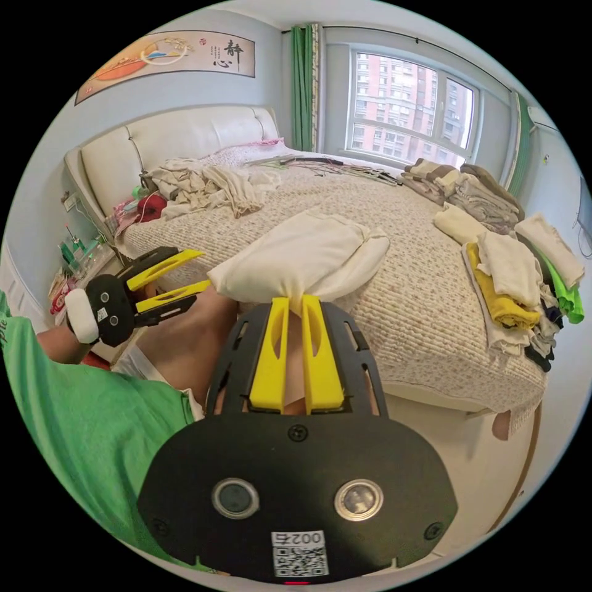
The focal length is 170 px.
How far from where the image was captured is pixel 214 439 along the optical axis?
41mm

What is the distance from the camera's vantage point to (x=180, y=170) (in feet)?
1.714

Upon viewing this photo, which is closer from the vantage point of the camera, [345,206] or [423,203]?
[345,206]

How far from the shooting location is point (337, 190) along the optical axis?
70.2 centimetres

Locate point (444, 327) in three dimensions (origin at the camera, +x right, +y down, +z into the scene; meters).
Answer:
(0.294, 0.053, 0.272)

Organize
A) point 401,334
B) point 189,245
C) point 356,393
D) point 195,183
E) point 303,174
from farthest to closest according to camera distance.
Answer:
point 303,174
point 195,183
point 189,245
point 401,334
point 356,393

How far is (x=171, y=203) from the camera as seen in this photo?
1.752ft

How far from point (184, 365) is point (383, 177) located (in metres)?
1.373

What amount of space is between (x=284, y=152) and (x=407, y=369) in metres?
2.115

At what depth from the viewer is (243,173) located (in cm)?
65.0

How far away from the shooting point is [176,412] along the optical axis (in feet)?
0.654

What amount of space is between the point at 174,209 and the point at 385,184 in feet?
3.673

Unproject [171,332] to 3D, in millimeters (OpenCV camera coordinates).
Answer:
(-266, 66, 305)

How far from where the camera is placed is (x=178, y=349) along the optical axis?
0.977 feet

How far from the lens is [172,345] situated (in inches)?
11.61

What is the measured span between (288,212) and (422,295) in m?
0.463

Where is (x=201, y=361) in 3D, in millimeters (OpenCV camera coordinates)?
(-210, 130, 329)

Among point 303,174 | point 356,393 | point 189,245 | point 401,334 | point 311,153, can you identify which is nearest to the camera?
point 356,393

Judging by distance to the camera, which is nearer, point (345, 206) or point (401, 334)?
point (401, 334)

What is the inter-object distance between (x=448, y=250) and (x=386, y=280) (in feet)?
1.099

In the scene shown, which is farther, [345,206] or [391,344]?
[345,206]

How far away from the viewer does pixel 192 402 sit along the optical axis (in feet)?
0.772

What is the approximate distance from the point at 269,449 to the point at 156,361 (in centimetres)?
36.8
